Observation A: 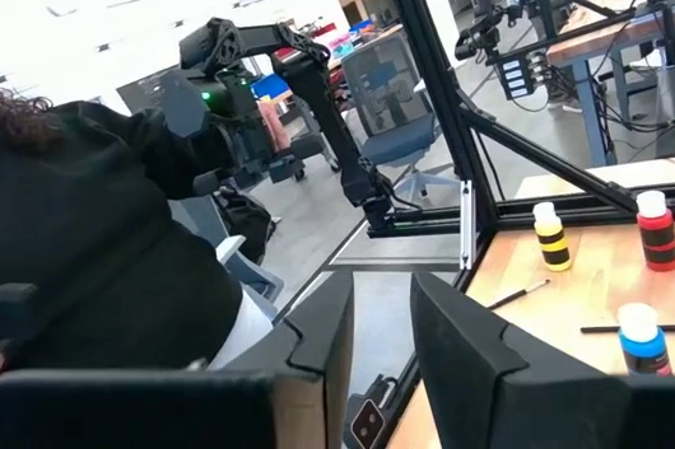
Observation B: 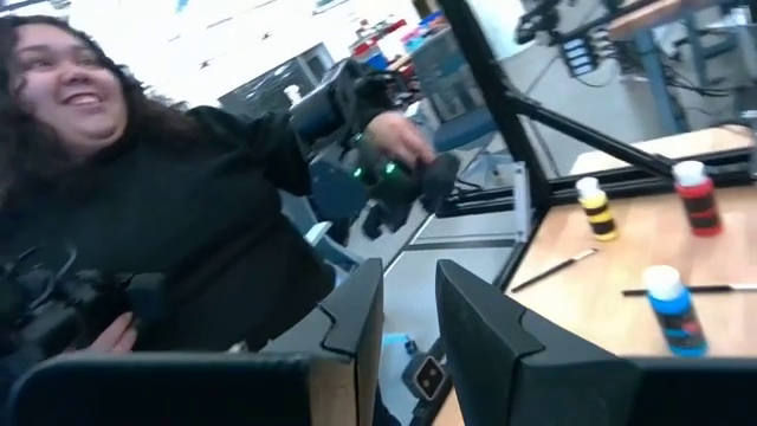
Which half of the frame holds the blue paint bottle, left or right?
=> right
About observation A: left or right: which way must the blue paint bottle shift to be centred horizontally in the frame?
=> left
